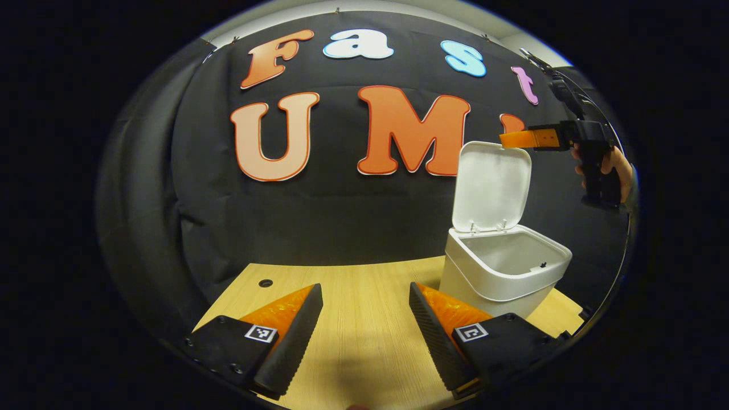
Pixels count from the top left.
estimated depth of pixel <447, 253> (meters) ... 0.338
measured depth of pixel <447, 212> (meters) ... 0.599
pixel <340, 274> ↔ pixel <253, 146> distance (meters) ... 0.572
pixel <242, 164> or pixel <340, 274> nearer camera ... pixel <242, 164>
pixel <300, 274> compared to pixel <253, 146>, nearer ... pixel <253, 146>
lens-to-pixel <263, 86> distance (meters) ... 0.380
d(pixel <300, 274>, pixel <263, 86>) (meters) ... 0.754
